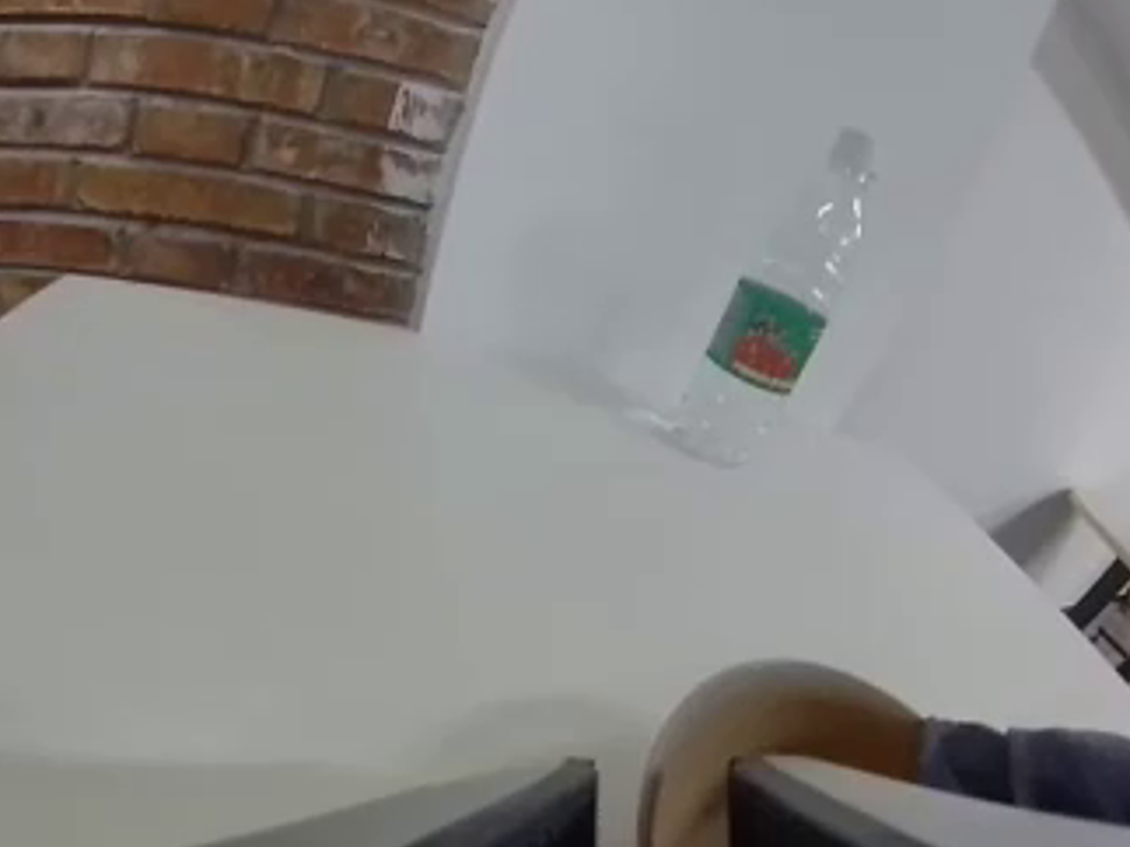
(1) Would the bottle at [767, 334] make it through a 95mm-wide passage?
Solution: Yes.
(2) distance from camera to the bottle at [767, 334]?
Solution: Estimated at 11.8in.
